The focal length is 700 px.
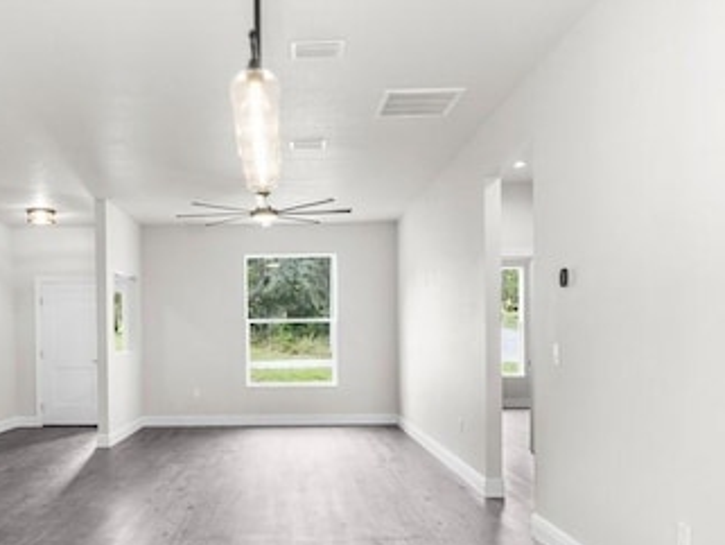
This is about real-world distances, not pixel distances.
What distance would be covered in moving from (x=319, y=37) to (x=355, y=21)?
0.23 metres

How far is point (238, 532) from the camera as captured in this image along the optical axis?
4178 mm

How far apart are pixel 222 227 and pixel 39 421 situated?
360 centimetres

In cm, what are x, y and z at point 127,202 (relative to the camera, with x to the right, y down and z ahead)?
(-266, -79, 774)

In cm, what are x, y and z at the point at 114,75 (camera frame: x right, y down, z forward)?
(-146, -114, 406)

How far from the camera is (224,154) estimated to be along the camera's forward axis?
587cm

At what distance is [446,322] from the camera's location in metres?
6.79

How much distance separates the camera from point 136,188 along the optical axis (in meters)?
7.06

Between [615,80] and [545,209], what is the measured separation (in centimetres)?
96

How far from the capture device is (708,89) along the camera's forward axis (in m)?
2.71

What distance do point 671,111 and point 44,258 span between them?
8.18 meters

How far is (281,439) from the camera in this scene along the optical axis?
8.09 meters

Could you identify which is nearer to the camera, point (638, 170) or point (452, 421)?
point (638, 170)

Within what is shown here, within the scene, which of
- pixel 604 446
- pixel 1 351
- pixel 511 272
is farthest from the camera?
pixel 511 272

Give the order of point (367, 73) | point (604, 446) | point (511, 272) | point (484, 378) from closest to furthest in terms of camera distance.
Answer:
point (604, 446), point (367, 73), point (484, 378), point (511, 272)

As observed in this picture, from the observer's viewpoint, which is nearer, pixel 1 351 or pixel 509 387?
pixel 1 351

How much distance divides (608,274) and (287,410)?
6659mm

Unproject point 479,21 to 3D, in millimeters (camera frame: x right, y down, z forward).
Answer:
(540, -1201, 3672)

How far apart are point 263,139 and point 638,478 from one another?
2.12m

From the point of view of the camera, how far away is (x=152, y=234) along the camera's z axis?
370 inches

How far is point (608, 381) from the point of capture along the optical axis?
3397 millimetres

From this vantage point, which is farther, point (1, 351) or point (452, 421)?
point (1, 351)

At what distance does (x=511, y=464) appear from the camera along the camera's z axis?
256 inches
